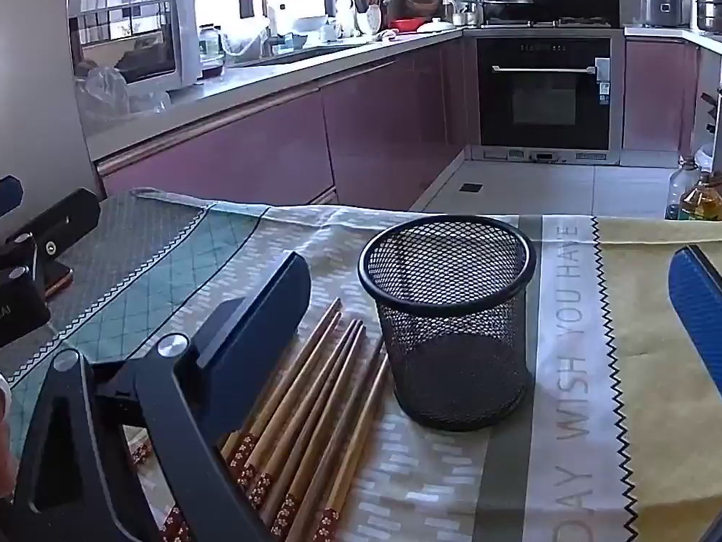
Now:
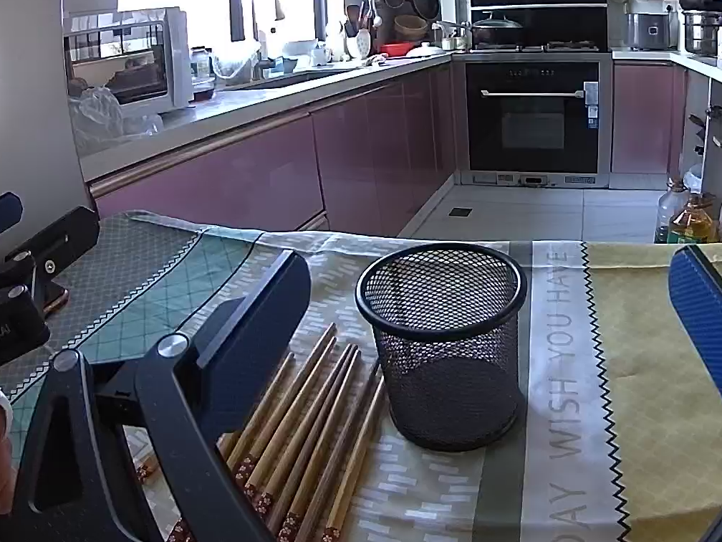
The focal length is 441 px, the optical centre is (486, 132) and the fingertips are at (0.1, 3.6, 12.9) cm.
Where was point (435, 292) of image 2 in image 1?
[441, 266]
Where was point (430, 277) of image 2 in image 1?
[436, 250]
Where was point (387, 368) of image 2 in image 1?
[392, 344]
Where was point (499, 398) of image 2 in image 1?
[505, 377]
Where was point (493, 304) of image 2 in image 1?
[501, 278]
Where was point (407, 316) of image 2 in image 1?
[413, 290]
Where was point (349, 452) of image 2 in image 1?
[351, 431]
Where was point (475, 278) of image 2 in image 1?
[483, 251]
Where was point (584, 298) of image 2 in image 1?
[594, 274]
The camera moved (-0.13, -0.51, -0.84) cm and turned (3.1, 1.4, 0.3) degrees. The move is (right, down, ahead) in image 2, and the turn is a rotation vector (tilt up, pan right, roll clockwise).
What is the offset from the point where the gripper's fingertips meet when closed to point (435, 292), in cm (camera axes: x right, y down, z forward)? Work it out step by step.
In image 1: (441, 266)
Lens distortion: small
Without the rotation = (441, 266) rotated by (-3.1, -1.4, -0.3) degrees = (430, 293)
Shift in x = 430 - 435 = -5 px, too small to triangulate
Depth ≈ 24.7 cm
Right of the camera ≈ -3.0 cm
Down from the camera ≈ 9.5 cm
Offset = (right, down, depth) - fingertips = (-3.0, 9.5, 24.7) - (0.1, 3.6, 12.9) = (-3.1, 5.9, 11.8) cm
Between the fingers? no
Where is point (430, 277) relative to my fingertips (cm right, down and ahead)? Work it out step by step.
In image 1: (436, 250)
Lens distortion: small
Without the rotation = (436, 250) rotated by (-3.1, -1.4, -0.3) degrees = (425, 277)
Shift in x = 425 - 430 = -5 px, too small to triangulate
Depth ≈ 25.1 cm
Right of the camera ≈ -3.4 cm
Down from the camera ≈ 8.6 cm
Offset = (right, down, depth) - fingertips = (-3.4, 8.6, 25.1) - (0.1, 3.6, 12.9) = (-3.5, 5.0, 12.2) cm
Between the fingers? no
